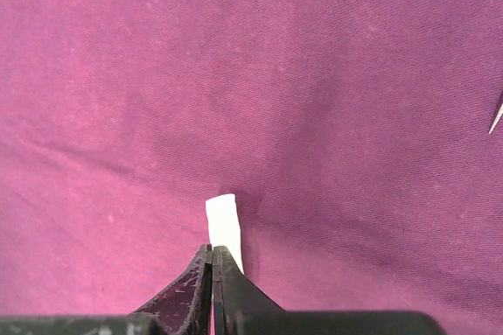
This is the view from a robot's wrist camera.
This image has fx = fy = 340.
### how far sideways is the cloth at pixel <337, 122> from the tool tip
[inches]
1.9in right

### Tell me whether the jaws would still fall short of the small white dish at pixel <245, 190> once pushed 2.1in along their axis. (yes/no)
Not found

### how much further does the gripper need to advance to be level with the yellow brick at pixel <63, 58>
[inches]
Not in frame

